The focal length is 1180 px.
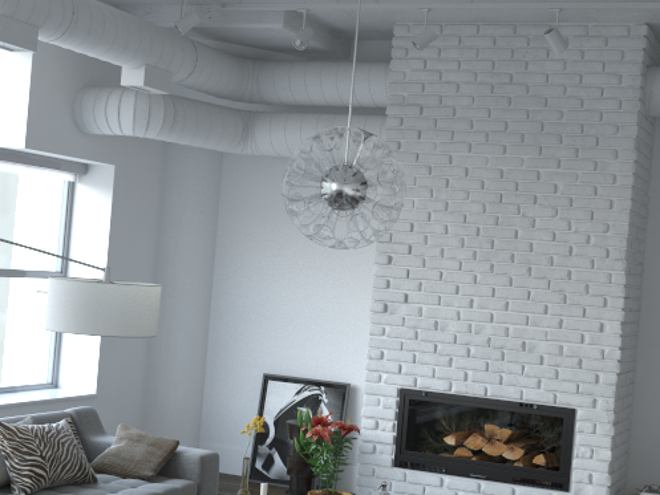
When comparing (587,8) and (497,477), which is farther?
(497,477)

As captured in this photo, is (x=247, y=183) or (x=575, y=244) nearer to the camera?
(x=575, y=244)

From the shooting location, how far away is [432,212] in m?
7.55

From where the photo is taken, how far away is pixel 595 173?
23.4 feet

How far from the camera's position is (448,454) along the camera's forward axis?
7.45 metres

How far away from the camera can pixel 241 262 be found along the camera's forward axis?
8803mm

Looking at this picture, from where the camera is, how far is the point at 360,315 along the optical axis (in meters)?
8.37

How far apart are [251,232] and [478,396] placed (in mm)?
2312

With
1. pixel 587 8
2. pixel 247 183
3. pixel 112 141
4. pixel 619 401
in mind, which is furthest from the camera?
pixel 247 183

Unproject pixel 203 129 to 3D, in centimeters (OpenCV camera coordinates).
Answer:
(-84, -79, 797)

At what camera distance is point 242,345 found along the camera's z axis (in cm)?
877

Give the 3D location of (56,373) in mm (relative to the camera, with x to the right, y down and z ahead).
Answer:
(-1888, 876, 8338)

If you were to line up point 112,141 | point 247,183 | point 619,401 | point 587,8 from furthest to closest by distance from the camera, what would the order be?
point 247,183
point 112,141
point 619,401
point 587,8

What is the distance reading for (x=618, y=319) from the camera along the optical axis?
23.0 feet

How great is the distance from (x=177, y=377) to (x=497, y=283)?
267cm

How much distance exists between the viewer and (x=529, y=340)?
23.8ft

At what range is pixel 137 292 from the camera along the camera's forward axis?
4572 mm

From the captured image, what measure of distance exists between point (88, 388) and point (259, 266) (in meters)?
1.49

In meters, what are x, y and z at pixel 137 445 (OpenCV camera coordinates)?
(-1.02, 1.06, 6.39)

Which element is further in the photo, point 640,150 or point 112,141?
point 112,141

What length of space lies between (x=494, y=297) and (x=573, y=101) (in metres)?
1.32

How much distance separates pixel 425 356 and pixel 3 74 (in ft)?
10.4

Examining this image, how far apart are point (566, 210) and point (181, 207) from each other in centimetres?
299
